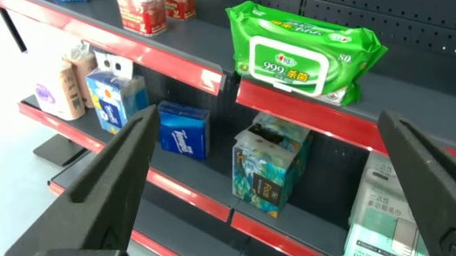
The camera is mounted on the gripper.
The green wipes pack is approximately 4 inches in width.
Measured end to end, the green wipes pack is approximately 8 inches.
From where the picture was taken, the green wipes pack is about 15 inches away.
